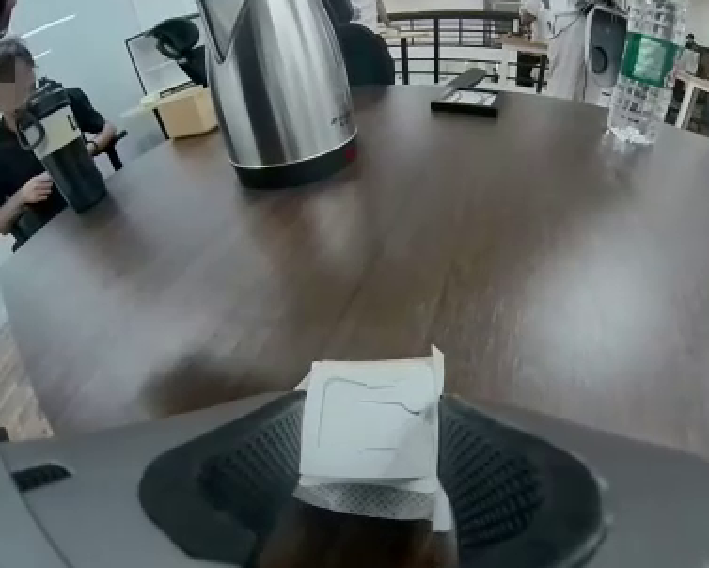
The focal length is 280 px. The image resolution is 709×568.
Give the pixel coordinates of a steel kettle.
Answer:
(277,68)

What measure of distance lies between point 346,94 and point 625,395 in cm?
33.8

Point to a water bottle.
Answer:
(644, 21)

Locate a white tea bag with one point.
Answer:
(371, 422)

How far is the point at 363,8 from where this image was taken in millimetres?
1773

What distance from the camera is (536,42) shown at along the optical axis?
4.708 feet

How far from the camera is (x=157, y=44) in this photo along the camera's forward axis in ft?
2.684

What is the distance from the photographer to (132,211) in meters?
0.321

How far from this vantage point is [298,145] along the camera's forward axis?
0.839ft

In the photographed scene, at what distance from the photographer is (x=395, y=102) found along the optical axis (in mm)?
472

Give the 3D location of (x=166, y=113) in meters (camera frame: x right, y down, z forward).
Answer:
(-0.407, -0.351, 0.488)

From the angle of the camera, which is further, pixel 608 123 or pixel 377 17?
pixel 377 17

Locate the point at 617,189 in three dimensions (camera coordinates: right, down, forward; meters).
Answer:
(0.273, -0.095, 0.216)

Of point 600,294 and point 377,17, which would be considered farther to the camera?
point 377,17

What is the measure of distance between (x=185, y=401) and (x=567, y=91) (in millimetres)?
2050

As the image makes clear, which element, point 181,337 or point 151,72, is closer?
point 181,337

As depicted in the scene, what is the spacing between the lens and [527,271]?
0.167 metres

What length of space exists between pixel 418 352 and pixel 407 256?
0.074m

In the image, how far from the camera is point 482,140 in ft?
1.032

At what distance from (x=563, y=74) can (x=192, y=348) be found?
204.3 cm
